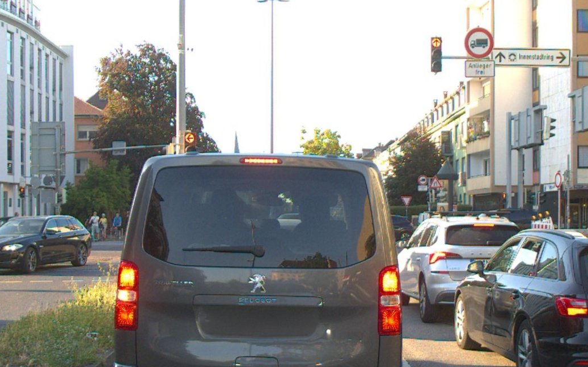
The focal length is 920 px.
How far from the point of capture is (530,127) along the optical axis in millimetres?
49808

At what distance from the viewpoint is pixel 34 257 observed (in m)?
24.6

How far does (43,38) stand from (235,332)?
75042 millimetres

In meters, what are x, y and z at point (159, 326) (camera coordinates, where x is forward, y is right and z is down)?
(5.46, -0.81, 0.82)

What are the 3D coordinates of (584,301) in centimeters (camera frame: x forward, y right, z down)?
(738, 235, 91)

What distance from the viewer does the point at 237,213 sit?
551 cm

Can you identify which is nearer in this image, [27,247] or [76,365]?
[76,365]

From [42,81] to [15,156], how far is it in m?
9.80

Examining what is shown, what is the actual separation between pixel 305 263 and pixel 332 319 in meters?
0.36

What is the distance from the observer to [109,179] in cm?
7796

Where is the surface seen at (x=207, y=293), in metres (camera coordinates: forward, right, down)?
(5.44, -0.51, 0.63)

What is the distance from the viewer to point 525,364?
825cm

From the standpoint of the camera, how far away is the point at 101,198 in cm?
7822

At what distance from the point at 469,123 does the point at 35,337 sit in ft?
218

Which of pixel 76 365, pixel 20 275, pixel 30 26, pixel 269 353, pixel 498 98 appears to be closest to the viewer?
pixel 269 353

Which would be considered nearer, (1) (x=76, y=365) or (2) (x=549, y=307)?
(2) (x=549, y=307)

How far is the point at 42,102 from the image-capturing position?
78.1 metres

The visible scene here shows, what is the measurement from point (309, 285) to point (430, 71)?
57.5ft

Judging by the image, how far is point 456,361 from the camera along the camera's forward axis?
32.4ft

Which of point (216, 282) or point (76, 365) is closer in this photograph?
point (216, 282)

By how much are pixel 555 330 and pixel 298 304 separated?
2.97 metres

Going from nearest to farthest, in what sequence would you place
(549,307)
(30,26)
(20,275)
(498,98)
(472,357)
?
(549,307) → (472,357) → (20,275) → (498,98) → (30,26)

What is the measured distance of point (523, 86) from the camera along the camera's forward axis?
67.4 metres
